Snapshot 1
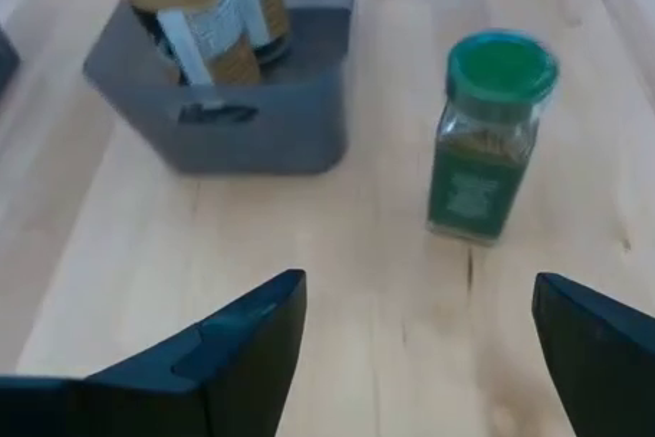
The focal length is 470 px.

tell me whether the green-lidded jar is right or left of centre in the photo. Right.
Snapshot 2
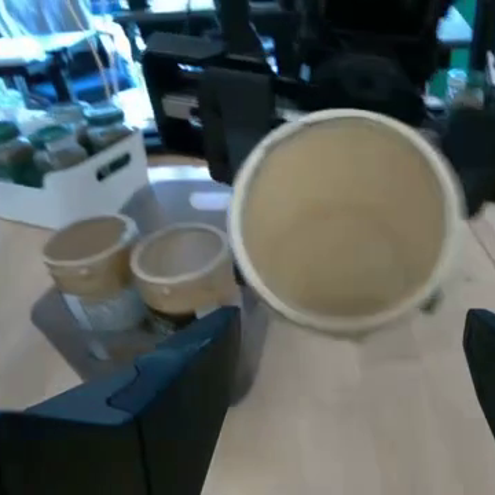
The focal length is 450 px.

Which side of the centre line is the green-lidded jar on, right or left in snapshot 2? Left.
